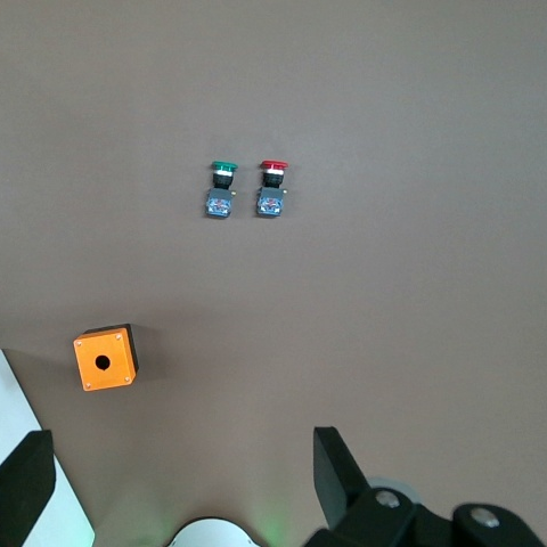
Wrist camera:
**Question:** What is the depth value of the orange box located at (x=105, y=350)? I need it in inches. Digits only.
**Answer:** 25.0

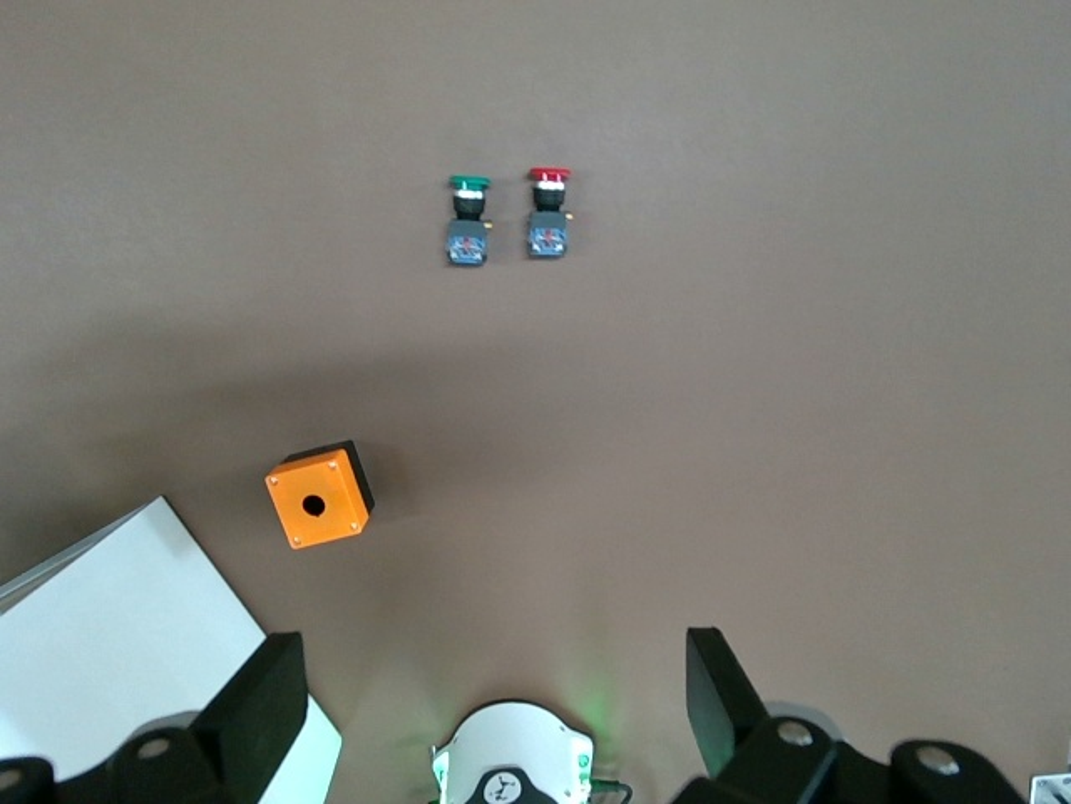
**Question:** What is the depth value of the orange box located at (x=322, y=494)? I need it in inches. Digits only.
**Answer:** 24.1

